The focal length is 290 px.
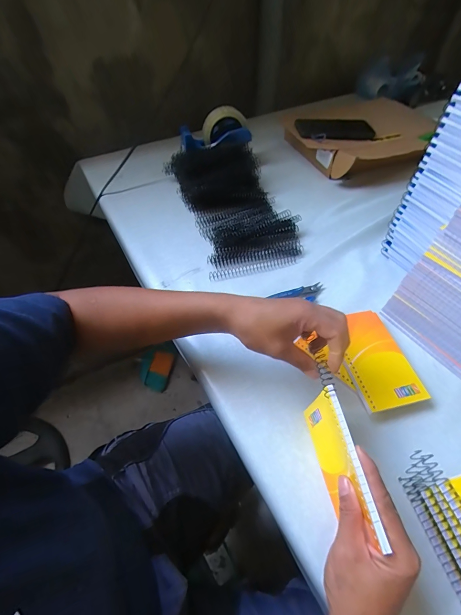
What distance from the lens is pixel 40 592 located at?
18.4 cm

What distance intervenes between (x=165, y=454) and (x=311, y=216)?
50.7 cm

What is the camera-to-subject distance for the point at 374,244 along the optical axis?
534 mm

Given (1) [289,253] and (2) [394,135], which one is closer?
(1) [289,253]

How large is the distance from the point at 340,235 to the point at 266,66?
648 millimetres

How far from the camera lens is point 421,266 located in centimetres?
35.1

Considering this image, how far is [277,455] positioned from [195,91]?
910 mm

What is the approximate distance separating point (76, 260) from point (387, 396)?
3.137 ft

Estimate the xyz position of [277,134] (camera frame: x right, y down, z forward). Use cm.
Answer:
(12.0, -44.6, 75.7)

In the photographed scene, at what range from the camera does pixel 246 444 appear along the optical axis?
0.334 meters

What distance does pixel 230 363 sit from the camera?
0.395 metres

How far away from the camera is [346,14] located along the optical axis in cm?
92.4

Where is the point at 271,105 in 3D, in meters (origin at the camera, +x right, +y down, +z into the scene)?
(0.134, -0.661, 0.959)

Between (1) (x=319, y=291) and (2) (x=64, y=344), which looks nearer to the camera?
(2) (x=64, y=344)

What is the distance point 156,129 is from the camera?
761 mm

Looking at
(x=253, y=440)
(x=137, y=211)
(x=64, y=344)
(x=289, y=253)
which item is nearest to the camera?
(x=64, y=344)

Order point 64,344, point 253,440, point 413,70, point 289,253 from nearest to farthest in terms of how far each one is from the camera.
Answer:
point 64,344 < point 253,440 < point 289,253 < point 413,70

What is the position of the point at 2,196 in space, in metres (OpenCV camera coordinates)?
(-0.581, -0.283, 0.746)

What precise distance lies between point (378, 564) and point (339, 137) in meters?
0.739

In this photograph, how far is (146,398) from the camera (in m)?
1.191

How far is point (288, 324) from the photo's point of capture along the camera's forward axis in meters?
0.284

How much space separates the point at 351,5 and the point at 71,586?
1.425m

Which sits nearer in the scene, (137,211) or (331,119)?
(137,211)
